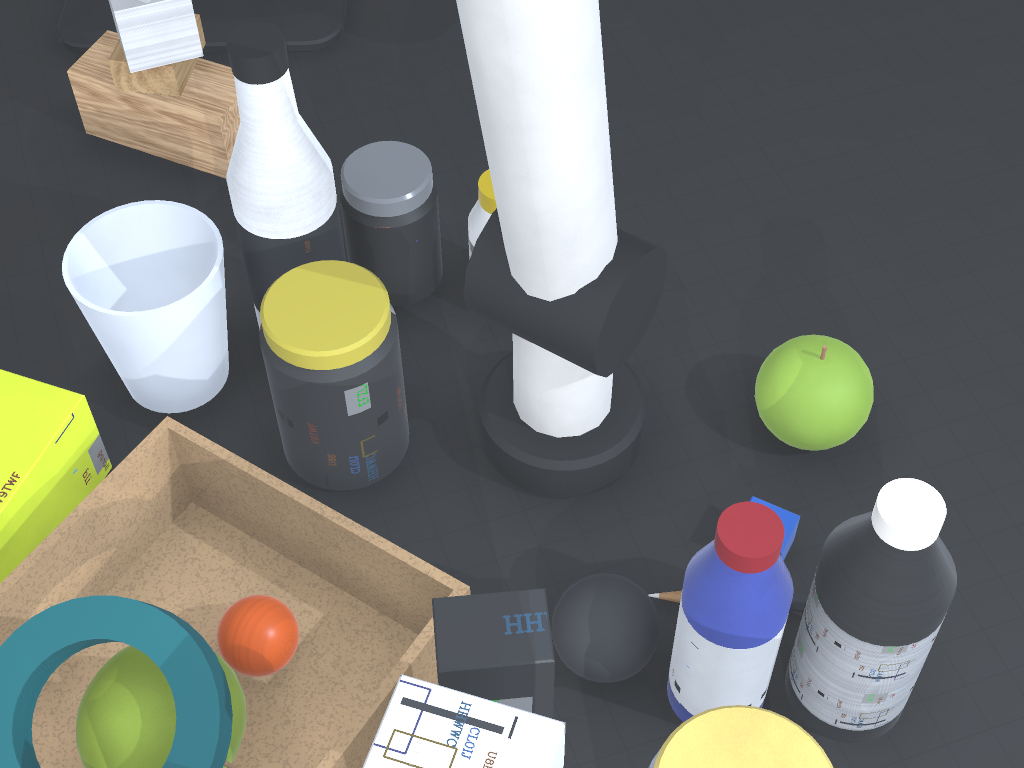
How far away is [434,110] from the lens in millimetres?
1064

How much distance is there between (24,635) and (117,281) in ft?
0.898

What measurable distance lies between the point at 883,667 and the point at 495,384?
28.6 centimetres

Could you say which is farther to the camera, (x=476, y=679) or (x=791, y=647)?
(x=791, y=647)

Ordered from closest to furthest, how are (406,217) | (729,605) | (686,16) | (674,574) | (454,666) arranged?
(454,666)
(729,605)
(674,574)
(406,217)
(686,16)

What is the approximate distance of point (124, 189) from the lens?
1.015m

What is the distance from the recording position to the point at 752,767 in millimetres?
595

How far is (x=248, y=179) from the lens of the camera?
79.9 cm

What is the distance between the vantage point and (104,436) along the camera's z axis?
2.889 ft

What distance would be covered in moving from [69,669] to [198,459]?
0.131 meters

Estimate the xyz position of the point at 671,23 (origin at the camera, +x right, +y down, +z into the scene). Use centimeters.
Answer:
(12.4, -27.9, 112.5)

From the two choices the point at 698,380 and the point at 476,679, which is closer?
the point at 476,679

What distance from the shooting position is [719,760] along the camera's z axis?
1.959ft

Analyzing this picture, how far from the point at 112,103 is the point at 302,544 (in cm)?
39.3

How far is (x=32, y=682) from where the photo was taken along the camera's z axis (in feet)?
2.211

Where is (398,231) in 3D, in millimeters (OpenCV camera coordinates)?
(-69, -93, 884)

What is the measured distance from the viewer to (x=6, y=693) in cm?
66.5
